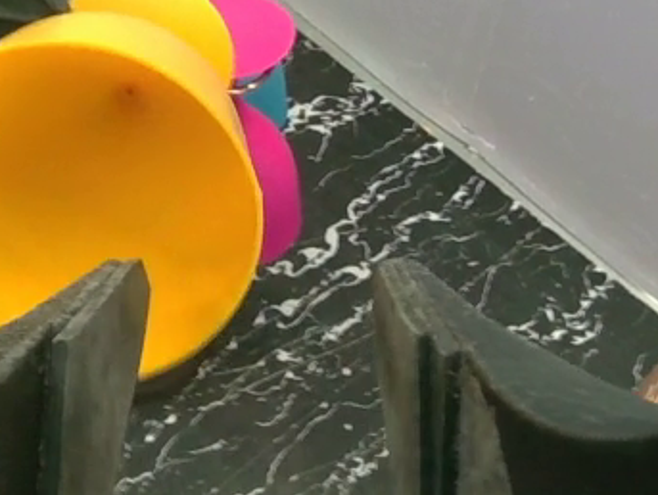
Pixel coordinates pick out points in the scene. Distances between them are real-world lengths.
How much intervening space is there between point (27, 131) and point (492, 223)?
24.57 inches

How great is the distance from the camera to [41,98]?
17.4 centimetres

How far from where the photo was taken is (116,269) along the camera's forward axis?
127mm

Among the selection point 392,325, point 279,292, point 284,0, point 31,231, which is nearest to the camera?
point 392,325

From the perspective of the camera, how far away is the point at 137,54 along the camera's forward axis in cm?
16.3

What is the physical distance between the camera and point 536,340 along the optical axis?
26.97 inches

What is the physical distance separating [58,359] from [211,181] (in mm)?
93

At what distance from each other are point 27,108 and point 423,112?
694mm

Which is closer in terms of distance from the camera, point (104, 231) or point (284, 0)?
point (104, 231)

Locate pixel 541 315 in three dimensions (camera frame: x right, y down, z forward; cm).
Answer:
(19.3, 6.1, 70.3)

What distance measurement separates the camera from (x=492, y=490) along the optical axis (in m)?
0.07

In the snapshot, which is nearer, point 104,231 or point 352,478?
point 104,231

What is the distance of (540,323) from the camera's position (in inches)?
27.46

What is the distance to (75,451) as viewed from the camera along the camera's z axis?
0.10 m

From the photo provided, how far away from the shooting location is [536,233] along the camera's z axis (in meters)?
0.75

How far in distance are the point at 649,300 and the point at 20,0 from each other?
0.62m

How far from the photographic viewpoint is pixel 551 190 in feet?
2.53

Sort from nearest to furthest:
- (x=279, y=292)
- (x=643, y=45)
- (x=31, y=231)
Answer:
1. (x=31, y=231)
2. (x=643, y=45)
3. (x=279, y=292)

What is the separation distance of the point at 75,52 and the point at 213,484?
0.50m

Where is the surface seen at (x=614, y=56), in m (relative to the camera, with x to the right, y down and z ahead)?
(0.239, -0.160, 0.630)

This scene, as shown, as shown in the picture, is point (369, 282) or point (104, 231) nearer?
point (104, 231)

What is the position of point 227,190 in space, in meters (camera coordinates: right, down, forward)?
(-0.024, -0.014, 0.178)

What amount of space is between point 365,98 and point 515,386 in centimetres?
78.3
